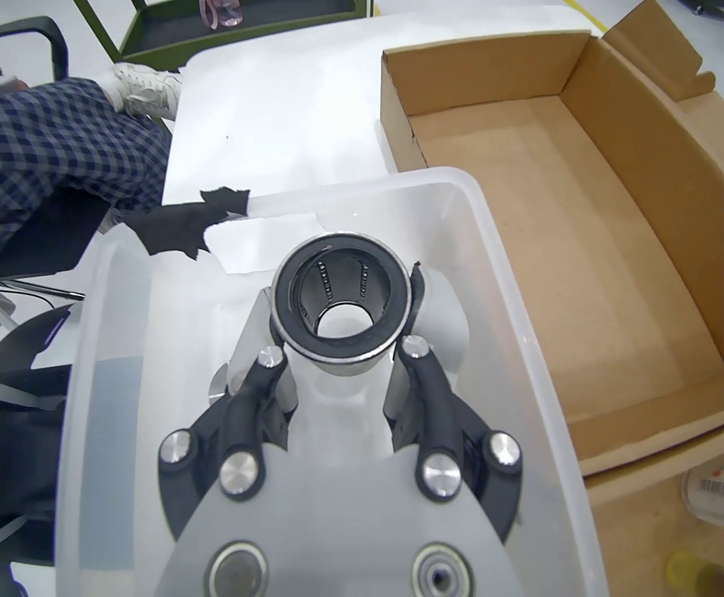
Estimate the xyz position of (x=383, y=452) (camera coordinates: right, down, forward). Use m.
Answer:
(0.022, 0.110, 0.177)

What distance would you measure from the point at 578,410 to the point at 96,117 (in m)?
0.69

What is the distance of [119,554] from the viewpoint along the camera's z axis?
0.16 metres

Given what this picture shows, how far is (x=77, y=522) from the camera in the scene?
9.2 cm

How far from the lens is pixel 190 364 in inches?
8.24

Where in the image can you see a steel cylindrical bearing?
(343,299)

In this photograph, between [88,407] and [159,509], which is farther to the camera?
[159,509]

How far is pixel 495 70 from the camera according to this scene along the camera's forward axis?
246 millimetres

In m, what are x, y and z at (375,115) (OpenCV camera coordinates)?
(0.029, -0.190, 0.292)

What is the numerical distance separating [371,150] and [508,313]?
22.9 cm

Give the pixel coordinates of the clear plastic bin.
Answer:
(509, 271)

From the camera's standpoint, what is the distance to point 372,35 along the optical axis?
0.35 meters

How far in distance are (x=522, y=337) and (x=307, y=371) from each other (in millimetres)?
146

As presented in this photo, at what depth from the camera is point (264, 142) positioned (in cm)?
29.2

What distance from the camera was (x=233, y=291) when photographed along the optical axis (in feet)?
0.74

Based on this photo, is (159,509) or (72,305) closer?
(159,509)

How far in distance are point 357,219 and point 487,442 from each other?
122mm

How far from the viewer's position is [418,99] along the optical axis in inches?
10.34

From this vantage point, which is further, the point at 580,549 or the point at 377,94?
the point at 377,94
